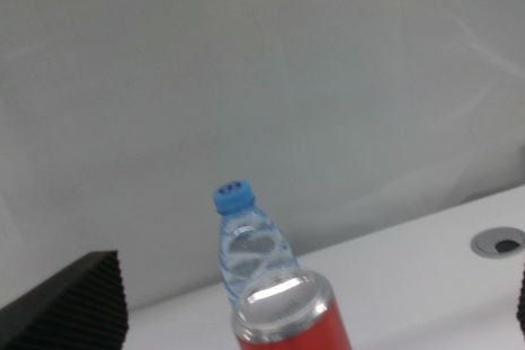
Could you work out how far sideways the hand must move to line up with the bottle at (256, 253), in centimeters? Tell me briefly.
I'd say 4.9cm to the left.

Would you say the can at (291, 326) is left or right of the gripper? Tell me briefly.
Going by the photo, left.

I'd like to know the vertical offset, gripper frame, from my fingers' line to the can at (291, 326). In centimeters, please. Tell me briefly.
Just 9.3cm down.

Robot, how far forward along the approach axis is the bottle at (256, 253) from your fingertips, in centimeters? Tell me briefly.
About 25.5cm.

